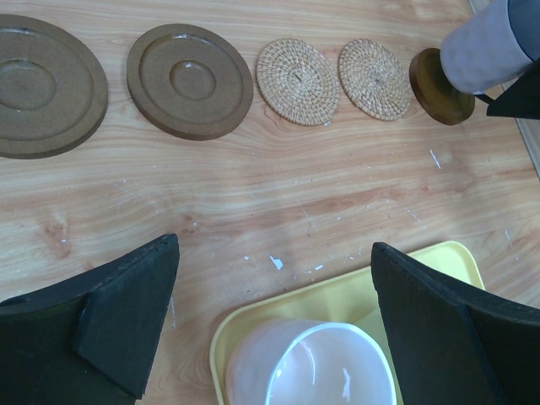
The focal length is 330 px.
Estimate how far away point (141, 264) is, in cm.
10.8
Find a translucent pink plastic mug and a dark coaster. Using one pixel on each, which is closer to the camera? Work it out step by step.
Translucent pink plastic mug: pixel (334, 375), depth ~ 23.5 cm
Dark coaster: pixel (190, 82), depth ~ 28.9 cm
Compare the depths: 23.5 < 28.9
Answer: translucent pink plastic mug
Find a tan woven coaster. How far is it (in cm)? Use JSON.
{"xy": [297, 79], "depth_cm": 34.0}
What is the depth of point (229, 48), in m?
0.309
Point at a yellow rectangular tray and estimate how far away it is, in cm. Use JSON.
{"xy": [343, 299], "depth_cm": 30.2}
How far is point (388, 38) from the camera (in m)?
0.428
